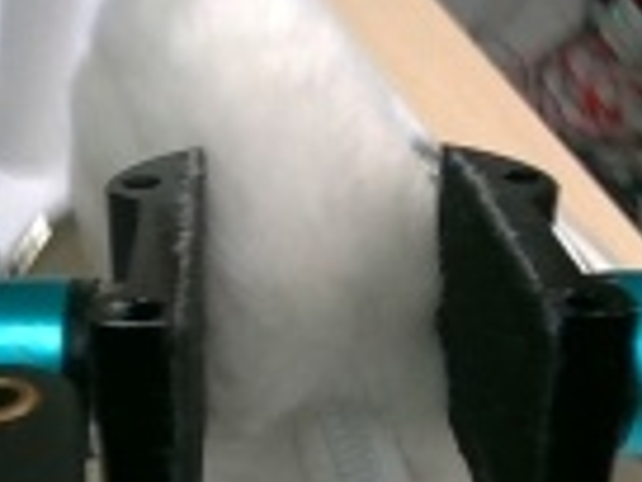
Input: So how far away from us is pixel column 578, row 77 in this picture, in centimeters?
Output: Estimated at 161.4 cm.
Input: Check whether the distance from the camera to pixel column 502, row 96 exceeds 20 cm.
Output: Yep.
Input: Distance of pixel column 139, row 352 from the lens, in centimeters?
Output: Looks like 8.2 cm.
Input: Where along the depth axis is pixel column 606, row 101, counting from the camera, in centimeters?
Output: It's 159.6 cm away.
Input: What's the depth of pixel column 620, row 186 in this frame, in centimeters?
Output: The depth is 146.5 cm.
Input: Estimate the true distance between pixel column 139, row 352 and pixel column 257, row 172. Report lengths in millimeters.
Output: roughly 36 mm
